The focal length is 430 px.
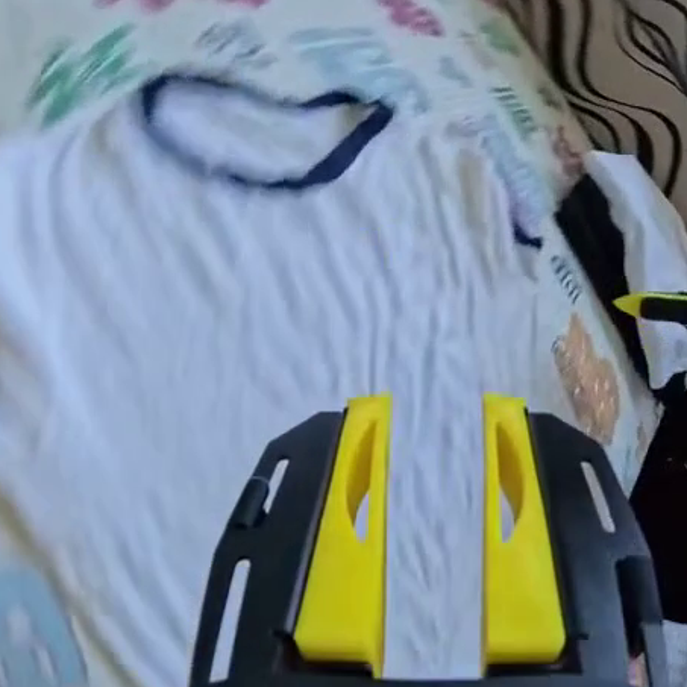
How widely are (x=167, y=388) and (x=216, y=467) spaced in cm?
5.2

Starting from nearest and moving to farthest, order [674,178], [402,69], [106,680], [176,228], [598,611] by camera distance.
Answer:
[598,611]
[106,680]
[176,228]
[402,69]
[674,178]

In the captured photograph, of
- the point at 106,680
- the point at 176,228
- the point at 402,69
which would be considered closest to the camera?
the point at 106,680

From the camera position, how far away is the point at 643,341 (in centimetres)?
48.8

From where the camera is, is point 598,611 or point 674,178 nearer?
point 598,611

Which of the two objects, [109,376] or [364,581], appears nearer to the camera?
[364,581]

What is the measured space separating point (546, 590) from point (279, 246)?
0.27 meters

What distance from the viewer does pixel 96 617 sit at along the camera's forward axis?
18.2 cm

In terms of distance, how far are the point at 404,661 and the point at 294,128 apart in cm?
40.3

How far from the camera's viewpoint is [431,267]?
0.35 m

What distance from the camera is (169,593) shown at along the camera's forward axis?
0.664 ft

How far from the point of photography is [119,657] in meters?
0.18

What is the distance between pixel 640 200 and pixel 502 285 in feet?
0.99

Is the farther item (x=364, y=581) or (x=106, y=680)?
(x=106, y=680)

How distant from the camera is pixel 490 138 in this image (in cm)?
46.4

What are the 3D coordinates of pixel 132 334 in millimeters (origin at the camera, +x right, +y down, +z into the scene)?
(-121, -7, 232)

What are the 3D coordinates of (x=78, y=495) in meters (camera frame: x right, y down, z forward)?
(-0.145, 0.074, 0.198)

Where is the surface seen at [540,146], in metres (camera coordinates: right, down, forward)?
(0.269, -0.293, 0.537)

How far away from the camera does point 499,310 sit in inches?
15.17

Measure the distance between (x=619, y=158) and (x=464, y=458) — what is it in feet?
1.68

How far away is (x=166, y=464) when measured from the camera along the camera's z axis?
0.22 metres

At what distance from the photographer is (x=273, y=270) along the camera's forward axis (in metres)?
0.28

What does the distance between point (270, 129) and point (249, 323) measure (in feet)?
0.51
